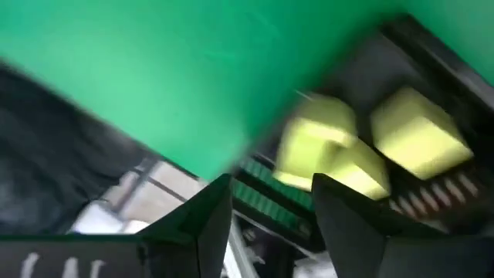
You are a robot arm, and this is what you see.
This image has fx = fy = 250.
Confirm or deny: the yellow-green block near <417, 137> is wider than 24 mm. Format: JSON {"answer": true}
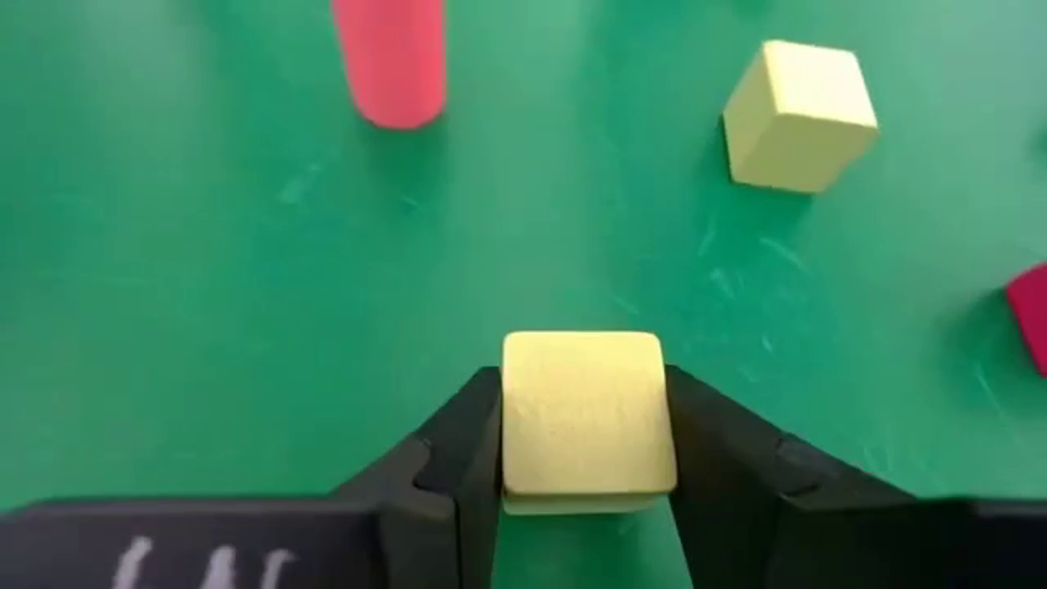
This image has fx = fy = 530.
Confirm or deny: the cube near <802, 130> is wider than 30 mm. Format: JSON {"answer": true}
